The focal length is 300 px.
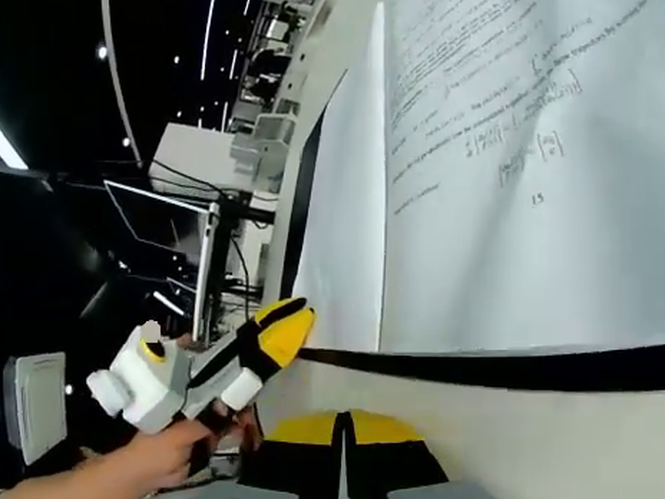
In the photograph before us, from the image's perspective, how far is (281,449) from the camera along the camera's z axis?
7.1 cm

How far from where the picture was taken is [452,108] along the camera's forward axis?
0.097m

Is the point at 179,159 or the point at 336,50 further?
the point at 179,159

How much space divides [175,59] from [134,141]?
1.520 metres

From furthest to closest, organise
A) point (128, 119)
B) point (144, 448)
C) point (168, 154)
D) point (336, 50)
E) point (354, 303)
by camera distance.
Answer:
point (168, 154) → point (128, 119) → point (336, 50) → point (144, 448) → point (354, 303)

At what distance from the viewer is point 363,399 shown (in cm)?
13.5

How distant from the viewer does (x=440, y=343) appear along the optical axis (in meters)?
0.081

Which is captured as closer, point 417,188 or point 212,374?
point 417,188

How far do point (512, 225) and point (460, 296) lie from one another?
24 millimetres

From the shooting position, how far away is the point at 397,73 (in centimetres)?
15.1

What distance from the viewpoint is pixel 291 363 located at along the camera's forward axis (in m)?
0.275

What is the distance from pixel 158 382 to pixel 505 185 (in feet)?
0.789

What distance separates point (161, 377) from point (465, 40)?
277 mm

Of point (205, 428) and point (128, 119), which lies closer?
point (205, 428)

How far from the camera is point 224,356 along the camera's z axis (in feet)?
0.798

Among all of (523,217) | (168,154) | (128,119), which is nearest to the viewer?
(523,217)

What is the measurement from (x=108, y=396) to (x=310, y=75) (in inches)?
32.10

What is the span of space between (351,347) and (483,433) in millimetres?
81

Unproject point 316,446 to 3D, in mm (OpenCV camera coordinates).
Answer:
(-5, 57, 74)

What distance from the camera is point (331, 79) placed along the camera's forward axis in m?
0.403

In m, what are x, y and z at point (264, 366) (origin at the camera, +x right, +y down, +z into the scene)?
(-0.052, 0.087, 0.212)

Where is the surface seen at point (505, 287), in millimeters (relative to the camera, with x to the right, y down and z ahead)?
(41, 8, 63)

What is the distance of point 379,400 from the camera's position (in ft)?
0.399
